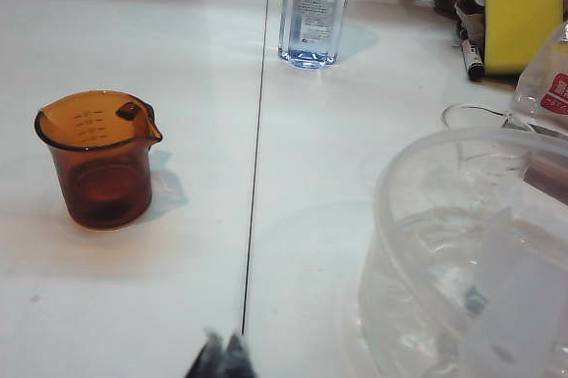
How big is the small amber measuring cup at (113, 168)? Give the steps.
Physical span ≈ 7.9 cm
Edge pixels: (83, 93), (134, 218)
Span in pixels = √((134 − 83)² + (218 − 93)²) = 135 px
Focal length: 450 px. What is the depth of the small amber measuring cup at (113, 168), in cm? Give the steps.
Distance = focal length × physical span / span in pixels = 450 × 7.9 / 135 = 26.3 cm
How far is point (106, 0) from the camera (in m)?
0.544
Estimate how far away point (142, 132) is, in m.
0.256
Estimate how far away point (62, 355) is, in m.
0.202
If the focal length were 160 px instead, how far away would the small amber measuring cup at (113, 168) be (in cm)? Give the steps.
Distance = focal length × physical span / span in pixels = 160 × 7.9 / 135 = 9.4 cm
